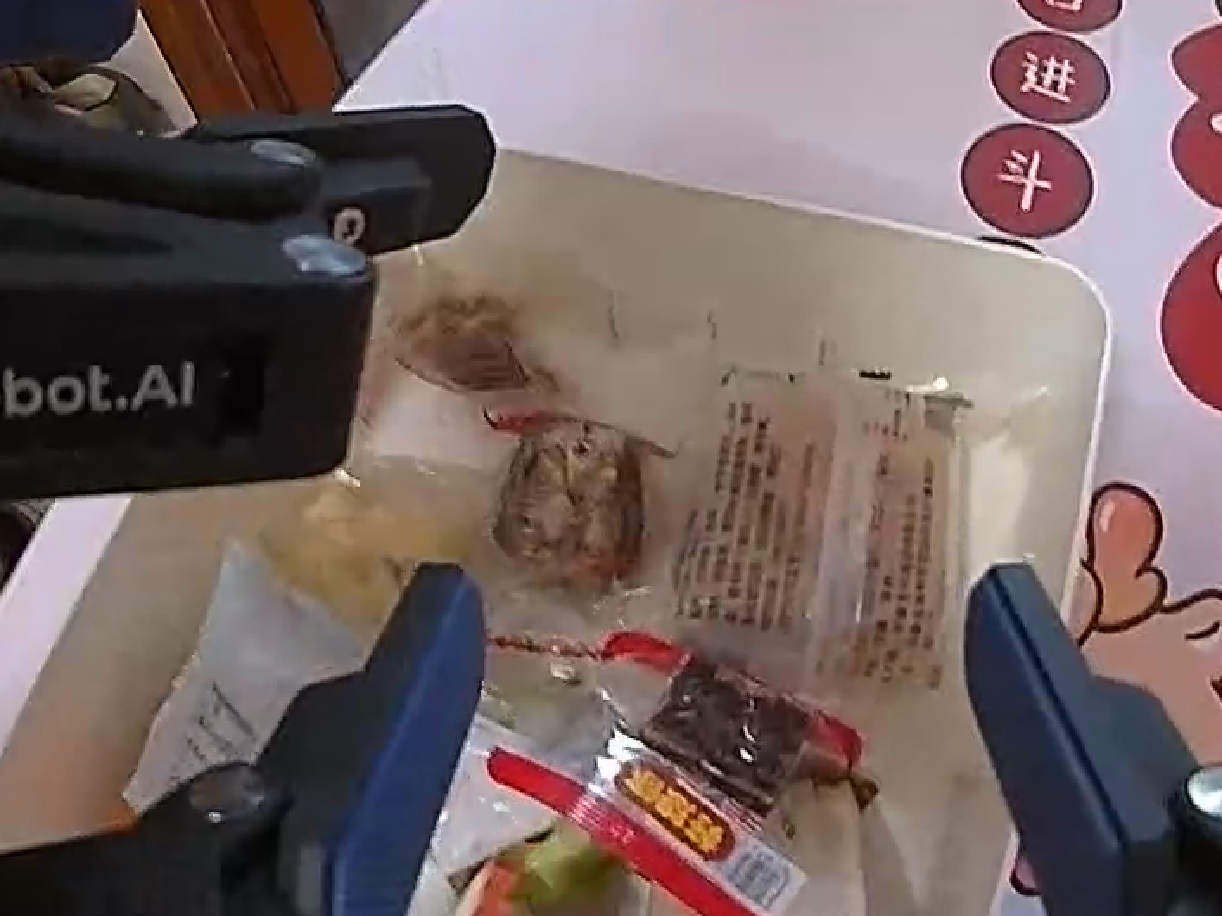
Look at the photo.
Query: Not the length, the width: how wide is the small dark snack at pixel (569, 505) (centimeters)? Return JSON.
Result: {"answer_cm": 4.4}
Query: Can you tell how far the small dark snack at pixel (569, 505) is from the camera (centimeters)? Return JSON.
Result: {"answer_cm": 31.0}
